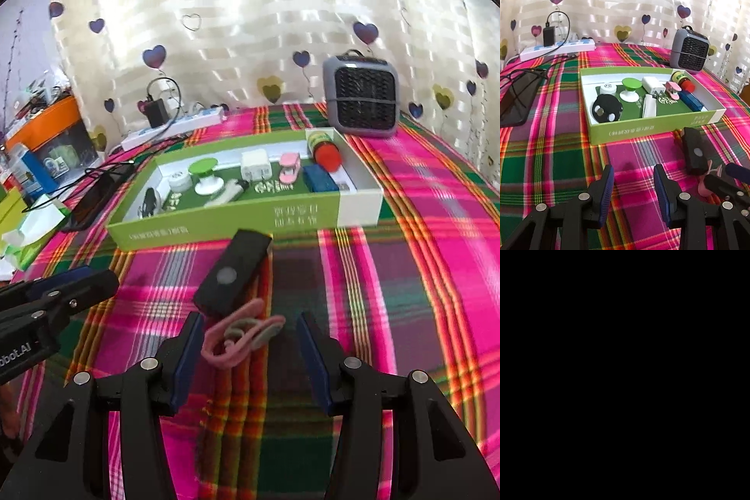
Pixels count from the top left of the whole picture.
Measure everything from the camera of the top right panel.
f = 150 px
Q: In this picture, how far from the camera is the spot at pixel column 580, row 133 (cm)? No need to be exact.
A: 18
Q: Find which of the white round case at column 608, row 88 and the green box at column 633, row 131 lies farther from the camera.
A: white round case
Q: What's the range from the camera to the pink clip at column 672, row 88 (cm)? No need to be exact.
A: 27
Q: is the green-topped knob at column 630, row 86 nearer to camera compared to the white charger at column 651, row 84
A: Yes.
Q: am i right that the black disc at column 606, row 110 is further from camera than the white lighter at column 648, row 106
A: No.
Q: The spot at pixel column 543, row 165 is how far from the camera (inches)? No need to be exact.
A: 6
